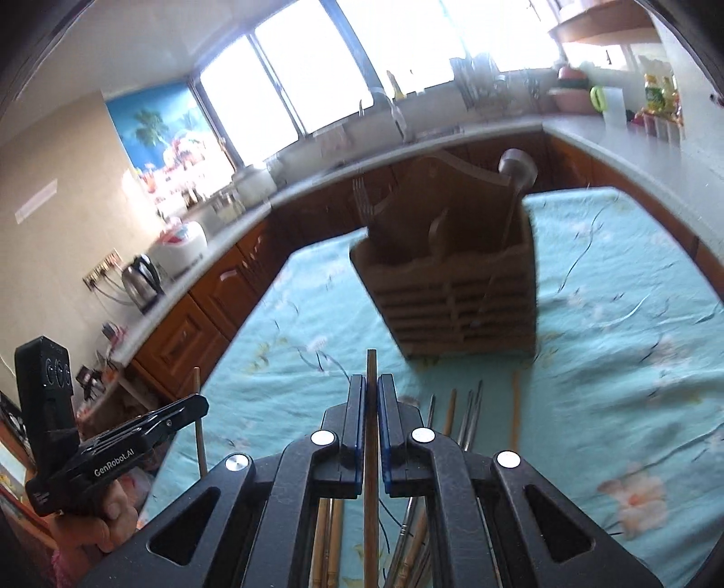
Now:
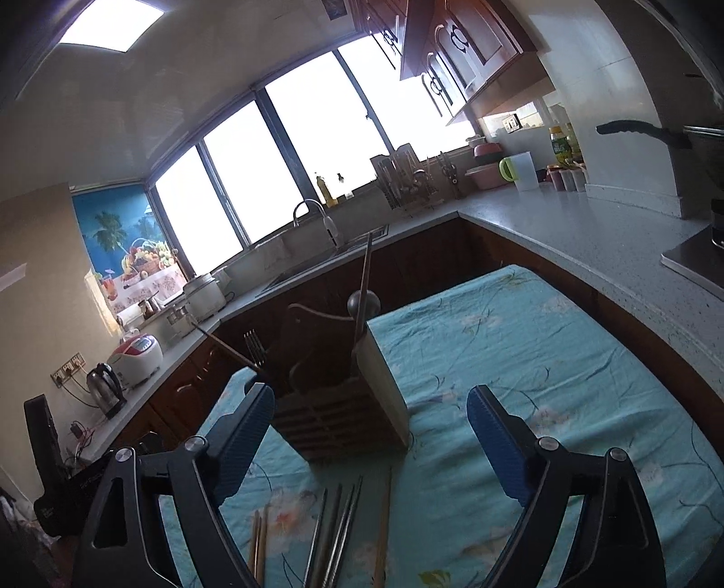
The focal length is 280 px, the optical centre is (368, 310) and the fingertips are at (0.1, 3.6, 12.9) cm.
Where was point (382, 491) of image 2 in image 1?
[508, 404]
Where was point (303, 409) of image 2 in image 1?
[434, 283]
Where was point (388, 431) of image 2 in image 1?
[525, 327]
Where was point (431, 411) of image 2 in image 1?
[555, 315]
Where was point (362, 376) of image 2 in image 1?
[530, 246]
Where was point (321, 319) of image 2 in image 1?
[462, 176]
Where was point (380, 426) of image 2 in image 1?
[520, 319]
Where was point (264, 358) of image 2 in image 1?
[372, 223]
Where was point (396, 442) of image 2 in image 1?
[525, 342]
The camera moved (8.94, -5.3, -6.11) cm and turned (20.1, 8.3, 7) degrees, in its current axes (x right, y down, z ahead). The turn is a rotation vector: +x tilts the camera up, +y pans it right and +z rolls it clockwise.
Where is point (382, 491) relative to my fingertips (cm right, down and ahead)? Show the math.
Match in image 1: (508, 404)
Lens distortion: too large to triangulate
Depth ≈ 24.4 cm
Right of the camera ≈ 1.5 cm
Down from the camera ≈ 18.8 cm
Offset = (right, down, depth) - fingertips = (1.5, 18.8, 24.4) - (0.1, 3.6, 12.9) = (1.4, 15.2, 11.5) cm
Is that point where the fingertips would close? no
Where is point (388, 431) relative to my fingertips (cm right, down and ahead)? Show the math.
Match in image 1: (525, 327)
Lens distortion: too large to triangulate
Depth ≈ 27.3 cm
Right of the camera ≈ 2.1 cm
Down from the camera ≈ 12.7 cm
Offset = (right, down, depth) - fingertips = (2.1, 12.7, 27.3) - (0.1, 3.6, 12.9) = (2.0, 9.1, 14.4) cm
Is that point where the fingertips would close? no
